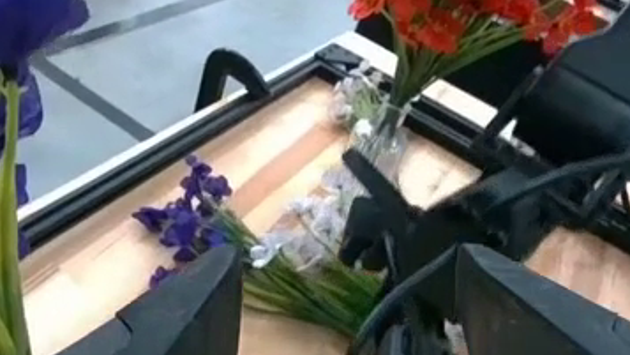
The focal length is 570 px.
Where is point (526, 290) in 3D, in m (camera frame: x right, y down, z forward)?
(0.031, 0.016, 0.084)

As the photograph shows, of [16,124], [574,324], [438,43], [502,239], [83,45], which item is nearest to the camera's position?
[574,324]

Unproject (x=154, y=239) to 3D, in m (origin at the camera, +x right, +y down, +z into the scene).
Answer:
(-0.145, 0.056, 0.513)

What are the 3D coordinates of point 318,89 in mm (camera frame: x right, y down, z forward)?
(4, -122, 792)

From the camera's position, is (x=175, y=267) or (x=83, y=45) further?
(x=83, y=45)

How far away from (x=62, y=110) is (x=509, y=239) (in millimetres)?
1910

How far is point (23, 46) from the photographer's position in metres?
0.108

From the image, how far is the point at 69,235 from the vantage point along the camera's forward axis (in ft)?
1.607

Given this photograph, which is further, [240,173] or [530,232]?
[240,173]

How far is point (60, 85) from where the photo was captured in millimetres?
2038

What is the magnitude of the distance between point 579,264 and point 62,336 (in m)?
0.554

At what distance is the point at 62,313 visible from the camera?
432 millimetres

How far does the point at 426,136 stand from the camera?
781 mm

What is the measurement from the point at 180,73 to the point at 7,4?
2.309 m

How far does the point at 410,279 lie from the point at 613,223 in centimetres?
49.8

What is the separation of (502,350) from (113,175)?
0.505m

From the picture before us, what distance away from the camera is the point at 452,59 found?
1.565 ft

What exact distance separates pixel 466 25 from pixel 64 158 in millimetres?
1612

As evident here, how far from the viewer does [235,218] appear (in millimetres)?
527

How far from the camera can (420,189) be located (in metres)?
0.691

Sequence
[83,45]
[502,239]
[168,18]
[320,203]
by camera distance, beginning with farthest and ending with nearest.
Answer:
[168,18], [83,45], [320,203], [502,239]

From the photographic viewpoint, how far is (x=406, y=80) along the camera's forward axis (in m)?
0.516

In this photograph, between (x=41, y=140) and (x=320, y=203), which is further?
(x=41, y=140)
